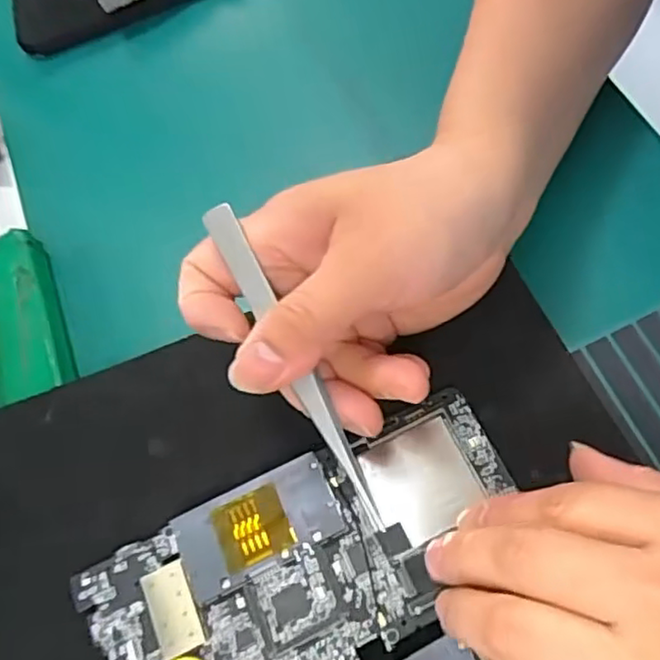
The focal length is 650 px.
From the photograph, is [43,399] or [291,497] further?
[43,399]

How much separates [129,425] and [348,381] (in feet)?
0.341

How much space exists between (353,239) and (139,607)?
14.9cm

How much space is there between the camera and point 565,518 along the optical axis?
0.588ft

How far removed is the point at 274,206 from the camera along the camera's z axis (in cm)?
22.9

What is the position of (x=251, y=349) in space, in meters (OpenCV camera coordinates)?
(-0.024, 0.007, 0.218)

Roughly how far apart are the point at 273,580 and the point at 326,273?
0.111 metres

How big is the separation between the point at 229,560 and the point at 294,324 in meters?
0.091

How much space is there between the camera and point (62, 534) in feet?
0.850

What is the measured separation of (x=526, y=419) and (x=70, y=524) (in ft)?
0.587

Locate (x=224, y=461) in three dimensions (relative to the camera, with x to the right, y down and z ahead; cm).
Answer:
(-4.0, 5.4, 27.1)

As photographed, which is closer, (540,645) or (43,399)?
(540,645)

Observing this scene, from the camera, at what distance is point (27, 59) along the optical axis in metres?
0.429

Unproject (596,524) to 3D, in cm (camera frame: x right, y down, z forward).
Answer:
(7.4, 5.4, 17.1)

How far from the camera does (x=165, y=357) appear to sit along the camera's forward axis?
0.294 metres

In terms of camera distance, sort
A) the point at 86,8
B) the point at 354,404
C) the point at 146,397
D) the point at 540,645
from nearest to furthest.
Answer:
1. the point at 540,645
2. the point at 354,404
3. the point at 146,397
4. the point at 86,8

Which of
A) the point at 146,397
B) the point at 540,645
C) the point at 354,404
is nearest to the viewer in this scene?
the point at 540,645

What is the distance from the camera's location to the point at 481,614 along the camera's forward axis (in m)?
0.175

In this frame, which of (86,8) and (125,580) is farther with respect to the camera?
(86,8)

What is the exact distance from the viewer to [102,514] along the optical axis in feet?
0.866

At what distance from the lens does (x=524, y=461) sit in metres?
0.240

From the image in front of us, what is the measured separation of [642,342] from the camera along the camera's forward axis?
0.841 feet

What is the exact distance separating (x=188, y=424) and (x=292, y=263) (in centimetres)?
9.1
